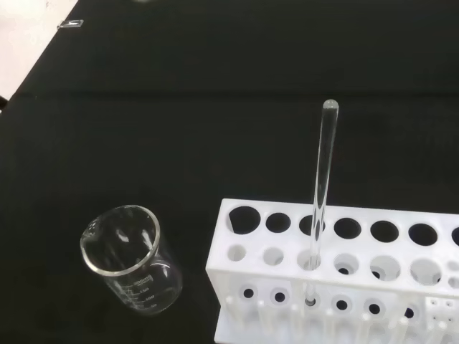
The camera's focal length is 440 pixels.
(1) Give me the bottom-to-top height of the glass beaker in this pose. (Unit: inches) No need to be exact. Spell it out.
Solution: Four inches.
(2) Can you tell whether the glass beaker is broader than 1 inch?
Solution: Yes.
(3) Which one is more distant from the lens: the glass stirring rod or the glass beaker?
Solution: The glass beaker.
